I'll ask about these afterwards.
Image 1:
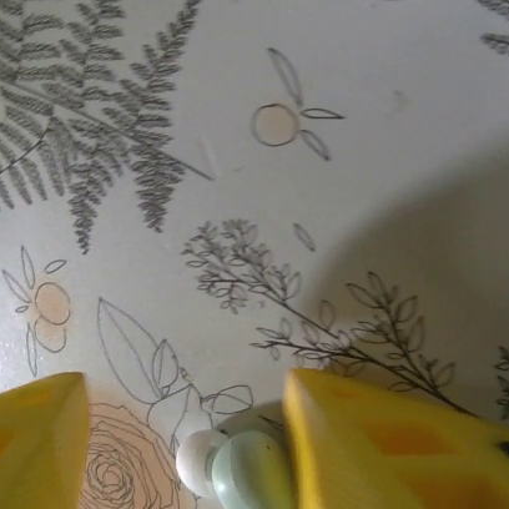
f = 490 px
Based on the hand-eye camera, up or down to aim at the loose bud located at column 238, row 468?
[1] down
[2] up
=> [1]
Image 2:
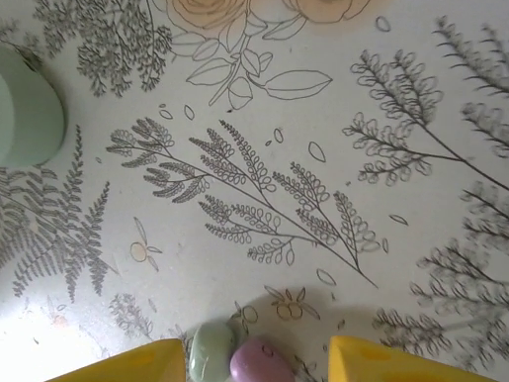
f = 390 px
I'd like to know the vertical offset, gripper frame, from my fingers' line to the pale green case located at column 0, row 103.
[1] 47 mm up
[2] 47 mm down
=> [1]
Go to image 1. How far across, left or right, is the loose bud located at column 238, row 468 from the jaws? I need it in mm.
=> 10 mm to the right.
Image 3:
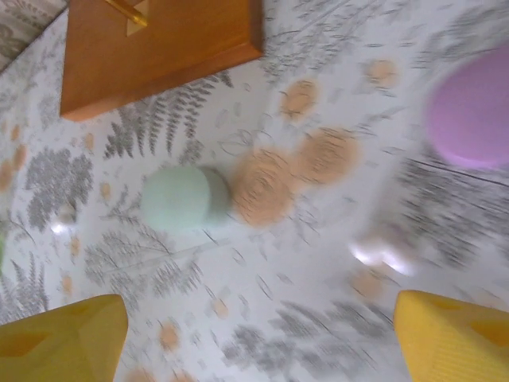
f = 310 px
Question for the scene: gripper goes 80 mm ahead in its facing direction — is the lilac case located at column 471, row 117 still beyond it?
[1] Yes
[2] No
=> [2]
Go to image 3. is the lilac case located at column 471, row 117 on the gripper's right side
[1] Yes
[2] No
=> [1]
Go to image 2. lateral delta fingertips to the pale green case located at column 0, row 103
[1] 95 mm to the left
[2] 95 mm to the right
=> [1]
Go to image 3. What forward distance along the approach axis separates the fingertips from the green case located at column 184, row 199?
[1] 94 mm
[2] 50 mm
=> [1]
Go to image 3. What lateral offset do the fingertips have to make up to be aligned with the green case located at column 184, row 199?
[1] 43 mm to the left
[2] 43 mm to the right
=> [1]
